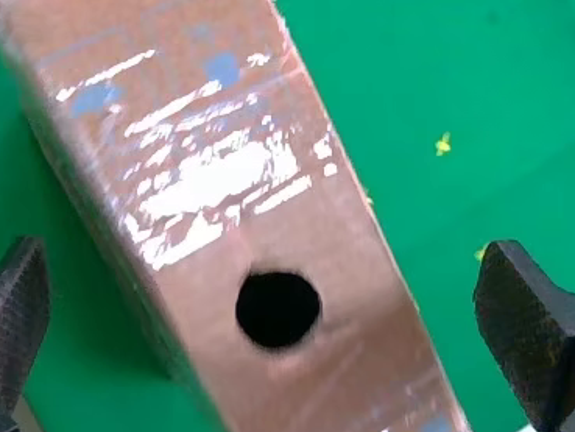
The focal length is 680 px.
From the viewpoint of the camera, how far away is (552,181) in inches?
16.79

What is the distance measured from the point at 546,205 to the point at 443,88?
0.327 ft

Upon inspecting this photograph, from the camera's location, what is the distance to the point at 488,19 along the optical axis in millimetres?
402

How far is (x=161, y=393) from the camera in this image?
36.4cm

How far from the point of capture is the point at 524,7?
0.409 metres

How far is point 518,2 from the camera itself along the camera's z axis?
40.7 centimetres

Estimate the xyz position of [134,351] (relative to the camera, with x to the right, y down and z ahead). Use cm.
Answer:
(-8.2, 7.3, 35.6)

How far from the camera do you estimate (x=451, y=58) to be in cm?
39.6

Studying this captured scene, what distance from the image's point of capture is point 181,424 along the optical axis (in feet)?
1.214

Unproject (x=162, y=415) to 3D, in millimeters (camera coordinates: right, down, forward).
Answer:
(-69, 110, 366)

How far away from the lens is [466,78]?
0.400 m

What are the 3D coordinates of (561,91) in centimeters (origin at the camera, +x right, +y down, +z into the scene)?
(16.3, -7.5, 42.3)

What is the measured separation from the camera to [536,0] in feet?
1.349
